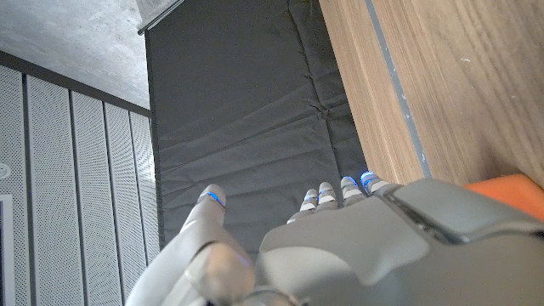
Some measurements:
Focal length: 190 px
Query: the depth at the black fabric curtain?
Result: roughly 732 mm
